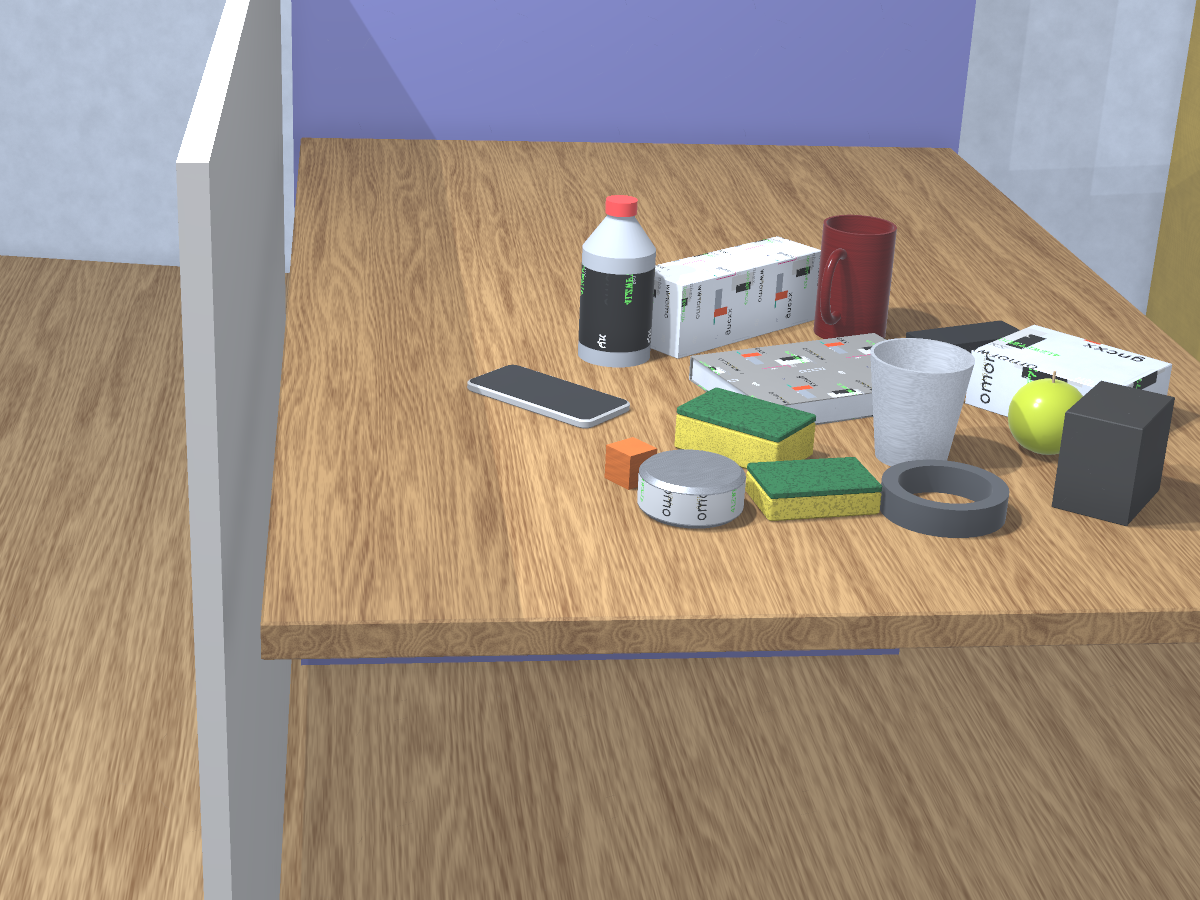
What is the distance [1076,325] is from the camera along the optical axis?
6.701 ft

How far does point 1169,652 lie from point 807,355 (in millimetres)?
1509

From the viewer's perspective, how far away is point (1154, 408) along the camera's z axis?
1.58 metres

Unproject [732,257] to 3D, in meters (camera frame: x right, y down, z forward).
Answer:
(0.132, -0.192, 1.953)

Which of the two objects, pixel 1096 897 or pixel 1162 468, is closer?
pixel 1162 468

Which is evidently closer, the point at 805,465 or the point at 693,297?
the point at 805,465

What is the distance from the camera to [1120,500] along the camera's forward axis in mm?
1567

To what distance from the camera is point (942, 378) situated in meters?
1.61

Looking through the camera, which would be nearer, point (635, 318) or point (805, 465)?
point (805, 465)

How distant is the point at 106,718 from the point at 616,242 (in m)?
1.32

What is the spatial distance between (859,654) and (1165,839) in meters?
0.60

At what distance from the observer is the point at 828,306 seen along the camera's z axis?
1.91 m

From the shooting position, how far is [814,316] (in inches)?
79.39

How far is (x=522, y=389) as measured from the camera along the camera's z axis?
69.76 inches

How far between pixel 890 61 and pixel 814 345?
3.118ft

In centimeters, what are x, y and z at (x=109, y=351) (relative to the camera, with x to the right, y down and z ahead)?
(-104.3, -20.9, 416.0)

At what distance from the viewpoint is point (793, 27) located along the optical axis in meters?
2.66
